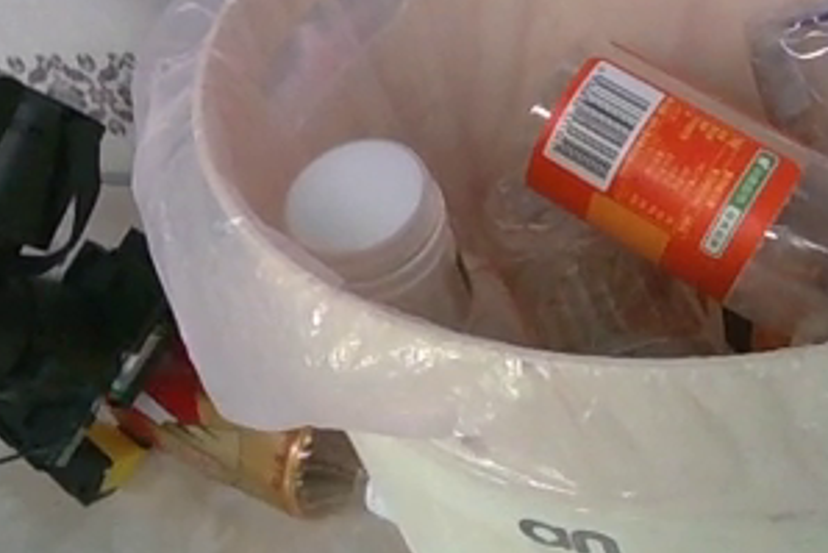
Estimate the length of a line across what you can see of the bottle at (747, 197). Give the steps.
Real span ≈ 5.5 cm
Edges: (694, 285), (785, 136)
Span in pixels = √((785 − 694)² + (285 − 136)²) = 175 px
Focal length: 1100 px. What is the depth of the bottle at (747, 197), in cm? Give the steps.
Depth = focal length × real span ÷ span in pixels = 1100 × 5.5 ÷ 175 = 34.6 cm
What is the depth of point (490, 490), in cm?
24.2
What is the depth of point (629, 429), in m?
0.200
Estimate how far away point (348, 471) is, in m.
0.527
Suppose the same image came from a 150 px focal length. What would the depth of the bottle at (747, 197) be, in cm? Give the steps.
Depth = focal length × real span ÷ span in pixels = 150 × 5.5 ÷ 175 = 4.7 cm
